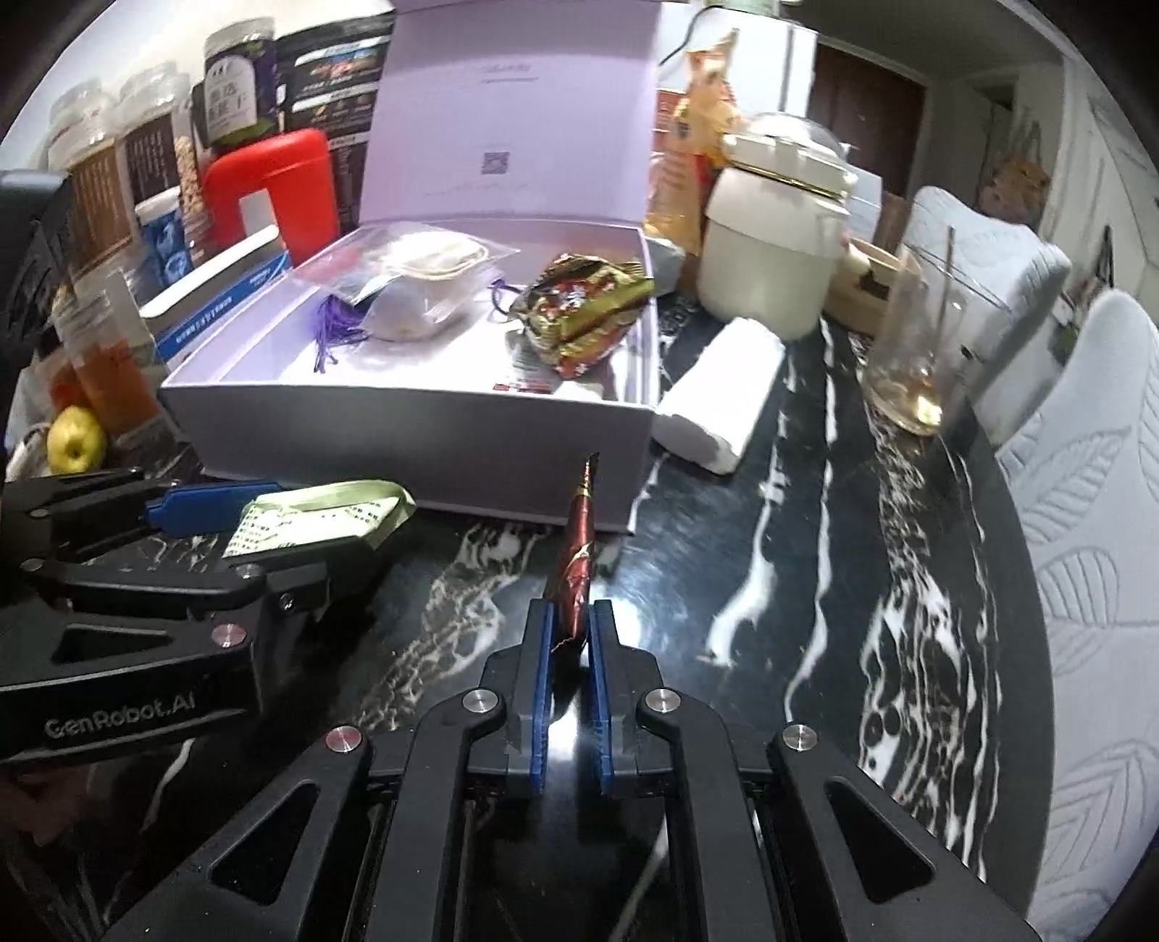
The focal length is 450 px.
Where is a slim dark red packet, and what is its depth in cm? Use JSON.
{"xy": [569, 587], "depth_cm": 11.4}
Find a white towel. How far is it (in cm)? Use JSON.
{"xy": [706, 420], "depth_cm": 18.5}
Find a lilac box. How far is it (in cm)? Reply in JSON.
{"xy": [513, 116], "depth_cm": 23.5}
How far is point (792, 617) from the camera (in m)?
0.147
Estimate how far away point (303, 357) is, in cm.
24.1
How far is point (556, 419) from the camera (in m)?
0.134
